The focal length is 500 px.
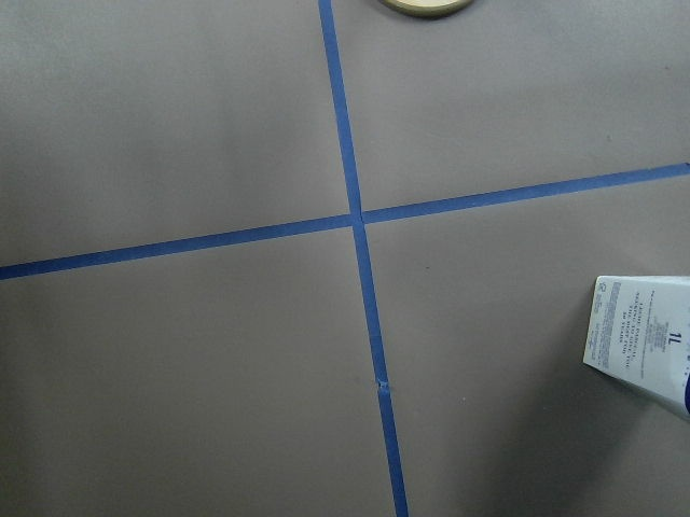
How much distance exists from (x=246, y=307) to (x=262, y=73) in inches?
7.21

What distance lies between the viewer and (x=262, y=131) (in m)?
0.392

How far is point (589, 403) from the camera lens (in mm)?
397

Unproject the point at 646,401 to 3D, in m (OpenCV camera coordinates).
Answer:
(0.239, 0.111, 0.397)

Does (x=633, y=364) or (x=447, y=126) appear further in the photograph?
(x=447, y=126)

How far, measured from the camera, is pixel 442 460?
39.7 cm

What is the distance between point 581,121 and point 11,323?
0.476 m

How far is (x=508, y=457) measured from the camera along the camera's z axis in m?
0.397

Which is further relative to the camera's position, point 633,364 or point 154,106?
point 154,106

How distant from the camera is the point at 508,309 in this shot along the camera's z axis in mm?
395

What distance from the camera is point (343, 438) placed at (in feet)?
1.300

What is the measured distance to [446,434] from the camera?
0.397 m

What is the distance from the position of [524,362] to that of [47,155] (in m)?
0.408

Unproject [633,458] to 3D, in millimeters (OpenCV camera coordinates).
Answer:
(229, 157, 398)

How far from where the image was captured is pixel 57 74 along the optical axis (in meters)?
0.390

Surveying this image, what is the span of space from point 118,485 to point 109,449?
2.9 cm

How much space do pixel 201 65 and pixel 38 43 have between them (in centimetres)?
12.9

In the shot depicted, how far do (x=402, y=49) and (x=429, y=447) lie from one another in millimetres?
314

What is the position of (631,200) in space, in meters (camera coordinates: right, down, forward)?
(0.225, -0.048, 0.394)

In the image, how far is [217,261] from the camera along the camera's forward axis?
393mm

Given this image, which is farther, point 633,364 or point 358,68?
point 358,68
